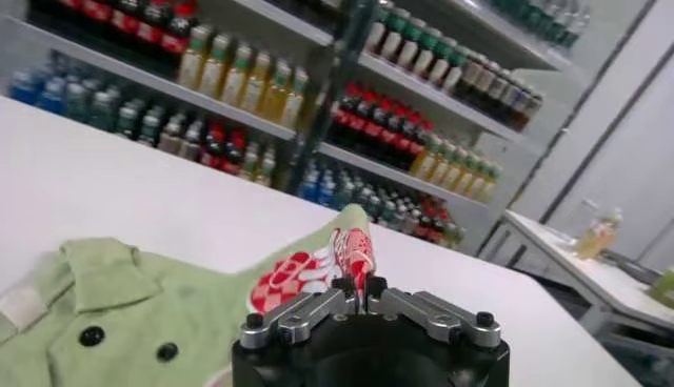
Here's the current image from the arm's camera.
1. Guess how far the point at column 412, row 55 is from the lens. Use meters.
It's about 1.307 m away.
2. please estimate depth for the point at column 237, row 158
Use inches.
The point at column 237, row 158 sits about 51.0 in away.
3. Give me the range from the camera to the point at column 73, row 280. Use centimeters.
The camera is 28.7 cm from the point at column 73, row 280.
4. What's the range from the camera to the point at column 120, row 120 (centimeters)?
It's about 116.7 cm away.
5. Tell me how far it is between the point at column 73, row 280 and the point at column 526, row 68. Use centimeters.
Roughly 189.7 cm.
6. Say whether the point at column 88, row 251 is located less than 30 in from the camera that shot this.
yes
